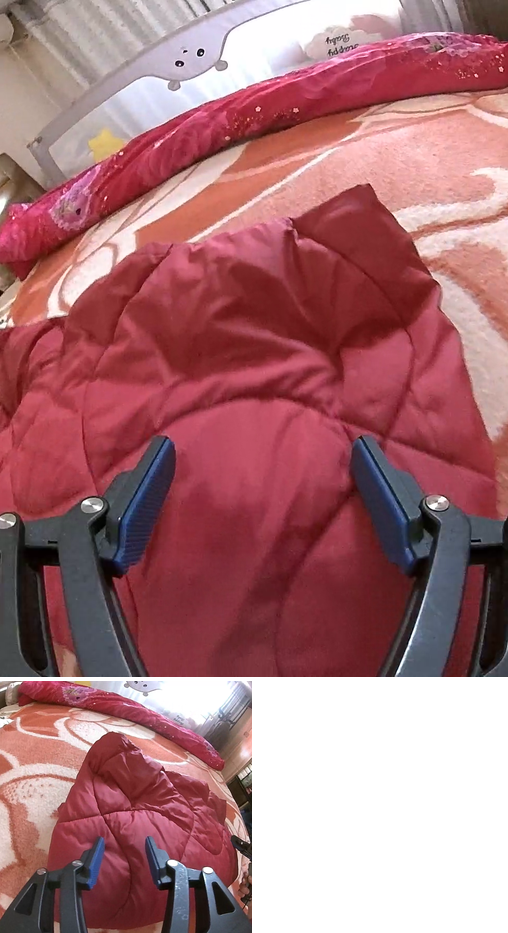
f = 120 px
**Question:** Camera-to-spot at pixel (x=190, y=739) range (inches)? Round it. Answer in a sentence.
**Answer:** The distance between the lens and the spot at pixel (x=190, y=739) is 29 inches.

**Question:** Is the spot at pixel (x=217, y=782) more than 13 inches from where the picture was taken?
**Answer:** Yes.

**Question:** Say the depth of the spot at pixel (x=130, y=794). (Unit: inches) Round it. Answer in a sentence.
**Answer:** The camera is separated from the spot at pixel (x=130, y=794) by 7 inches.

**Question:** Is the spot at pixel (x=49, y=736) at a shallower depth than the spot at pixel (x=102, y=813)?
**Answer:** No.

**Question:** From this vantage point, how far off is the spot at pixel (x=48, y=807) (inches)? Round it. Answer in a sentence.
**Answer:** From the lens, the spot at pixel (x=48, y=807) is about 8 inches away.

**Question:** For the log: distance between the spot at pixel (x=49, y=736) and the spot at pixel (x=217, y=782) (inches)? Round it. Answer in a sentence.
**Answer:** The spot at pixel (x=49, y=736) and the spot at pixel (x=217, y=782) are 40 inches apart.

